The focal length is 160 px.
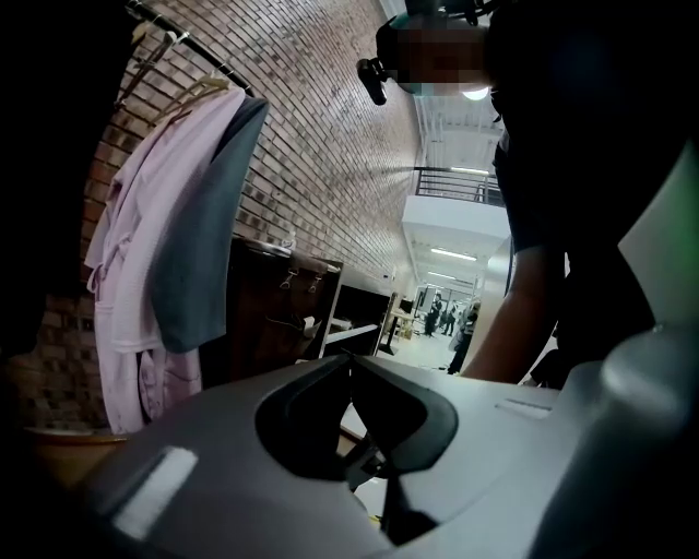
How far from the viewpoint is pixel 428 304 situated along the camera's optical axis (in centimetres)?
513.2

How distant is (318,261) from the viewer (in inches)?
19.26

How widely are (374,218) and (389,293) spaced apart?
1.141m

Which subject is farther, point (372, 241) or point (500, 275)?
point (372, 241)

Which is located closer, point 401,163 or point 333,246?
point 333,246

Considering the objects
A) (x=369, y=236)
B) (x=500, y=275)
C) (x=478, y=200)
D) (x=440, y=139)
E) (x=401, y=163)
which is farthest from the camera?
(x=440, y=139)

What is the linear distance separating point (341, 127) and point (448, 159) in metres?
4.368

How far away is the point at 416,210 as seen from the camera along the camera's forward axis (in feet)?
9.820

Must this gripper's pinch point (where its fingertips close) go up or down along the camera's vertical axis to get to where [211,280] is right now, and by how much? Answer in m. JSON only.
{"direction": "up", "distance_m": 0.050}

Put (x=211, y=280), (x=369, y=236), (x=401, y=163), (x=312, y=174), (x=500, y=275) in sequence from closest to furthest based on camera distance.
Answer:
1. (x=211, y=280)
2. (x=312, y=174)
3. (x=500, y=275)
4. (x=369, y=236)
5. (x=401, y=163)

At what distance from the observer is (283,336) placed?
16.43 inches

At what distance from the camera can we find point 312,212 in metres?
1.032

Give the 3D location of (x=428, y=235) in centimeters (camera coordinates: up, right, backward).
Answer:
(94.6, 174.0, -336.6)

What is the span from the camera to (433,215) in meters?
2.838

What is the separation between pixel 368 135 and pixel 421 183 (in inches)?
93.28

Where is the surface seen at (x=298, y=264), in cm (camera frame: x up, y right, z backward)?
(3.5, -13.2, -41.7)

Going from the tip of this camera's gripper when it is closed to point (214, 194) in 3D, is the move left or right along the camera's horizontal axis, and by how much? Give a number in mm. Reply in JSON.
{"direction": "left", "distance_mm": 225}

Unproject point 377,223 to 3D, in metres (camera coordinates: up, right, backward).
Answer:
(0.716, 0.361, -2.067)

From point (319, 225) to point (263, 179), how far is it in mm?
502

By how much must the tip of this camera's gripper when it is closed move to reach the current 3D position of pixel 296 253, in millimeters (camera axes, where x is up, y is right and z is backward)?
(116, -143, -297)

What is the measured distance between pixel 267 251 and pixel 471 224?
3.328 meters

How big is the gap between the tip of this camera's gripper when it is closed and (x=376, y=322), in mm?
1199

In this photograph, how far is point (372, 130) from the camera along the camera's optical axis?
4.617 feet

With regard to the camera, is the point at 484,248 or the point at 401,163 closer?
the point at 401,163

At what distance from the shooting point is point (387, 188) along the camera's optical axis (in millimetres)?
2085

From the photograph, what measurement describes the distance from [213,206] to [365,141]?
67.80 inches

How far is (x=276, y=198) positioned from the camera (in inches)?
30.52
